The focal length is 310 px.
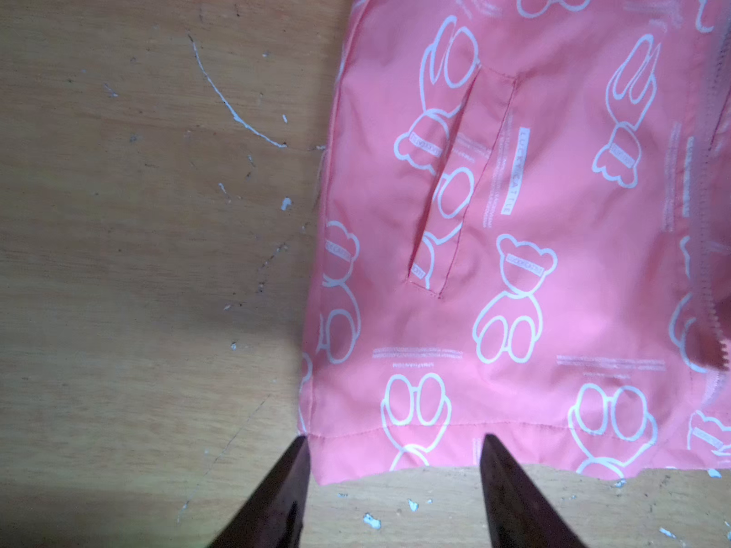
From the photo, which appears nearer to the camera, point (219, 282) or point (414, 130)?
point (414, 130)

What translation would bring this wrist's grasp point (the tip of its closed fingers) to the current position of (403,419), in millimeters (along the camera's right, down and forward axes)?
(14, 19, 60)

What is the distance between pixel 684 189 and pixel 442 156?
129mm

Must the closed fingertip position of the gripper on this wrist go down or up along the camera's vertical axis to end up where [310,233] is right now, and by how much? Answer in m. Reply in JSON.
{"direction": "up", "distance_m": 0.070}

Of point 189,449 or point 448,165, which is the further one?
point 189,449

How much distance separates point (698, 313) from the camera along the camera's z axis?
14.7 cm

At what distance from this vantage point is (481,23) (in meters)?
0.140

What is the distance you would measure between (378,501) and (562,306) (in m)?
0.145

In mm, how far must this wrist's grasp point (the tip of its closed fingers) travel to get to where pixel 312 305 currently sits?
76

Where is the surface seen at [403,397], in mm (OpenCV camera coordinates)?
(20, 58, 154)

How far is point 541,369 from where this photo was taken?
6.01 inches

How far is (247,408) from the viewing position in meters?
0.174

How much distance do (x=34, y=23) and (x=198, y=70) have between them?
77 mm

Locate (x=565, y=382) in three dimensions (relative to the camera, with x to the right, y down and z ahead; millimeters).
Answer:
(103, 52, 151)

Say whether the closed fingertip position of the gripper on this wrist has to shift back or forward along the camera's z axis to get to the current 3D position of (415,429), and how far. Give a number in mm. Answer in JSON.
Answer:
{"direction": "forward", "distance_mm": 62}

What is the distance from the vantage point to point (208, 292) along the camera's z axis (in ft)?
0.553

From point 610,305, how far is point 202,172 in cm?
21.9

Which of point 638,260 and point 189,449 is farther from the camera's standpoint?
point 189,449

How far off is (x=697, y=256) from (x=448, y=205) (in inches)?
5.23

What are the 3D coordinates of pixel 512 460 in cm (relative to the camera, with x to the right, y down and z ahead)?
(3.6, 4.2, 7.2)

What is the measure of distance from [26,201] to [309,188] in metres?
0.142

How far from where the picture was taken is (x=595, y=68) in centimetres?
14.1

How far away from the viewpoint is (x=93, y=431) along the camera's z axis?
0.175 metres

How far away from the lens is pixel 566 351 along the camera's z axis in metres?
0.152

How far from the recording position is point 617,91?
14.3 cm
